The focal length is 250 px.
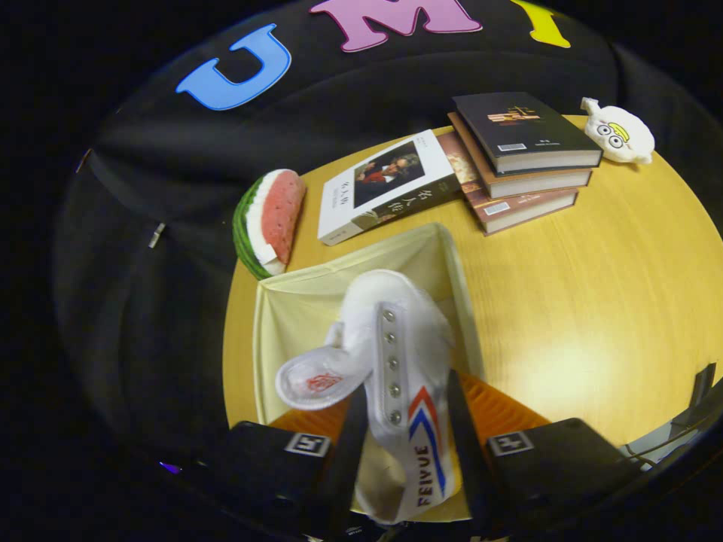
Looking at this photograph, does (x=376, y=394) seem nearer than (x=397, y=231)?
Yes

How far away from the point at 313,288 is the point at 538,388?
310 mm

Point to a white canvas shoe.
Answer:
[393, 362]

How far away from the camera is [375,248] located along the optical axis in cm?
20.1

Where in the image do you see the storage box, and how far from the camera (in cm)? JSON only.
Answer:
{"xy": [302, 300], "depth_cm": 27.3}

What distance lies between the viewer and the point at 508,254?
0.302 metres

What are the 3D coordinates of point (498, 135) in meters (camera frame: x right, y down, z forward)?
(0.173, -0.218, 0.250)

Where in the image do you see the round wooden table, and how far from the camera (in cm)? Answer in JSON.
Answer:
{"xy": [604, 300], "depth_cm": 20.4}

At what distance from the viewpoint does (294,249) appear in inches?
21.61

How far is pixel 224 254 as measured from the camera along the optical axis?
0.963 m

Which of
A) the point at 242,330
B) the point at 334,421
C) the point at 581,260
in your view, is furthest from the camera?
the point at 242,330

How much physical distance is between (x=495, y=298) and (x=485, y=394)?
0.757ft

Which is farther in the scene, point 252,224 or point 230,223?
point 230,223

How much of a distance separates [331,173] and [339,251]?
292 mm

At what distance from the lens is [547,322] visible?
0.798ft

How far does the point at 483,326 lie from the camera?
0.287 metres

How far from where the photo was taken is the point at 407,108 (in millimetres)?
532

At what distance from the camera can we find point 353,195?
0.431 metres

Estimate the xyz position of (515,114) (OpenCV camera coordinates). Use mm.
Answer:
(225, -300, 261)

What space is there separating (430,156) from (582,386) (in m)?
0.456
